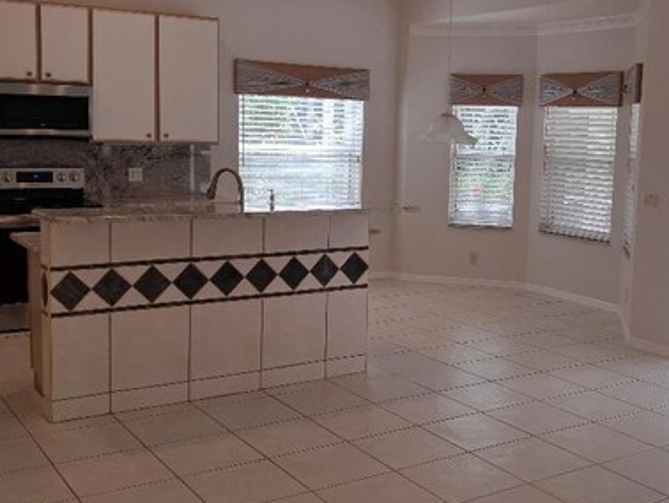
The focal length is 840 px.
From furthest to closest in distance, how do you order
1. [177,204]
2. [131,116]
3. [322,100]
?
[322,100]
[131,116]
[177,204]

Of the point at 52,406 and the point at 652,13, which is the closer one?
the point at 52,406

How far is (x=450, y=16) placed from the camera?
7.21m

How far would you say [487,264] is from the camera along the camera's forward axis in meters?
7.79

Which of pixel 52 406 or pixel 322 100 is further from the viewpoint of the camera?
pixel 322 100

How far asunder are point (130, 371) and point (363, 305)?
4.46ft

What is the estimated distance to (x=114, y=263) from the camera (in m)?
4.20

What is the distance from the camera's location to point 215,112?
6.61 metres

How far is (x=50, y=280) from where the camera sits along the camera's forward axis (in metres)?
4.08

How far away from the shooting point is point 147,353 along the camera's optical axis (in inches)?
171

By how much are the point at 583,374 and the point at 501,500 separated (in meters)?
1.93

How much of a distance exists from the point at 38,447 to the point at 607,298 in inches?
184

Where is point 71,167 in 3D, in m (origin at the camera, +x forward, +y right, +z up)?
(6.43, -1.93, 0.63)

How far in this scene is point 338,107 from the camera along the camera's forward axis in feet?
25.1

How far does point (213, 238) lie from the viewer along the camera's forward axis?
174 inches

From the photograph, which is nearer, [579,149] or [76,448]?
[76,448]

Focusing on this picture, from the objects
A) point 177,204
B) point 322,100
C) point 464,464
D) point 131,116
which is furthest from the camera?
point 322,100

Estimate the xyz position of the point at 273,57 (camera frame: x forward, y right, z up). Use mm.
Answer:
(7234, -516, 1657)

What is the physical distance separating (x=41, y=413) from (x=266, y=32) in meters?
4.01

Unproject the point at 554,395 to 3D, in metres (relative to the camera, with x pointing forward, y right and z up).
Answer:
(4.60, 1.22, -0.80)

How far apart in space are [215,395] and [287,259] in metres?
0.81

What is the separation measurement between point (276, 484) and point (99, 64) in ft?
12.5

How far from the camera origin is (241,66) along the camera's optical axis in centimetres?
705
